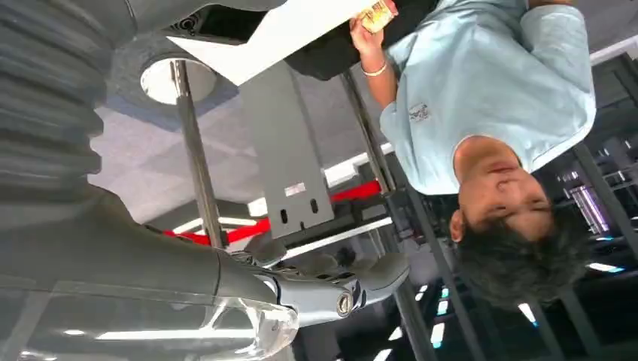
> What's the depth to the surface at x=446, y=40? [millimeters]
approximately 738 millimetres
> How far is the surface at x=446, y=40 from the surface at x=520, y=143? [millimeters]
approximately 290 millimetres
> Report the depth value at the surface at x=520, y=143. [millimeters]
approximately 625 millimetres
